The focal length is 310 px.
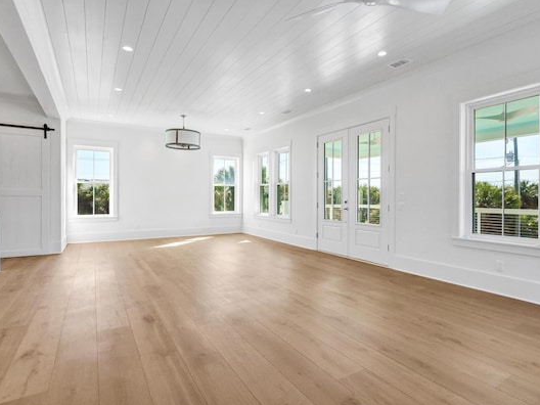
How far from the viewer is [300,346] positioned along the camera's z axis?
2241 mm

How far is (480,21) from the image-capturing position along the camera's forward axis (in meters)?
3.10

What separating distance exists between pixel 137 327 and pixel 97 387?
0.85m

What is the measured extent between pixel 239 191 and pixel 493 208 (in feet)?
22.5

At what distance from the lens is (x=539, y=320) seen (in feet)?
8.56

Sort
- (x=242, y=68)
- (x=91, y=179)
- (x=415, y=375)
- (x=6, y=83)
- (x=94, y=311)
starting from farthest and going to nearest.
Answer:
1. (x=91, y=179)
2. (x=6, y=83)
3. (x=242, y=68)
4. (x=94, y=311)
5. (x=415, y=375)

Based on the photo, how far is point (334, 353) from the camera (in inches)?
83.7

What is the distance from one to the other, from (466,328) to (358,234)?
9.57ft

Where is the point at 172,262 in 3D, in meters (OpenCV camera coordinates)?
(-1.59, 0.99, 5.27)

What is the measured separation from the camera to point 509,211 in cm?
340

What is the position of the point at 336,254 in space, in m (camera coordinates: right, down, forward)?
(1.28, 0.98, 5.85)

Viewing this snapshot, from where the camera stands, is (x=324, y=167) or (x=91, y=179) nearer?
(x=324, y=167)

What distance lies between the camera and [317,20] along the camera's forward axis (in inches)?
125

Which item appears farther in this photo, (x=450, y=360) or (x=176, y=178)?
(x=176, y=178)

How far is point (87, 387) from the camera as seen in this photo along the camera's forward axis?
5.95 feet

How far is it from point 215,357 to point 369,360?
1.03 metres

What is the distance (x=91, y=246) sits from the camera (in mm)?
7012

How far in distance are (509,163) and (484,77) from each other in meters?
1.04

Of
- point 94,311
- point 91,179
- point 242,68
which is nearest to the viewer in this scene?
point 94,311

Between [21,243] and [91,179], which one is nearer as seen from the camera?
[21,243]

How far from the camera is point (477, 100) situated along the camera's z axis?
11.9 feet

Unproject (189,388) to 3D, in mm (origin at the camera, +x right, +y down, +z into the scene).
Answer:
(-445, 1040, 1771)

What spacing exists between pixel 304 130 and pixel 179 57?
10.8 feet
